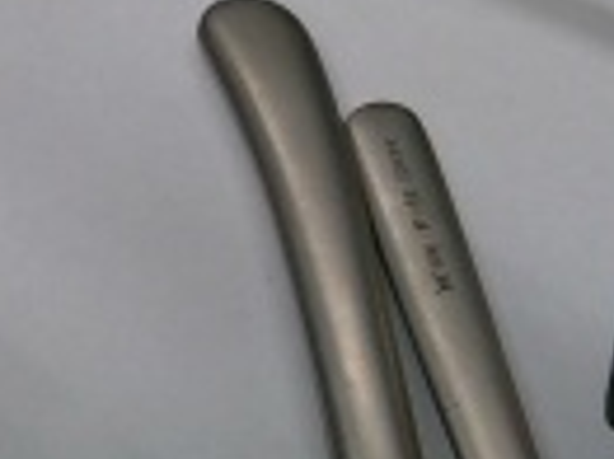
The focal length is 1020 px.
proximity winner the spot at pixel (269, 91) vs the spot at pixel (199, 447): The spot at pixel (199, 447)
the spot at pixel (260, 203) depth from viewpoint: 0.161 meters
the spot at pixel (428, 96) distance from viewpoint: 0.175 meters
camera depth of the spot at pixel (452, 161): 0.167 meters
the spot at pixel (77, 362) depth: 0.143 meters
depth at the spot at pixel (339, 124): 0.167 meters
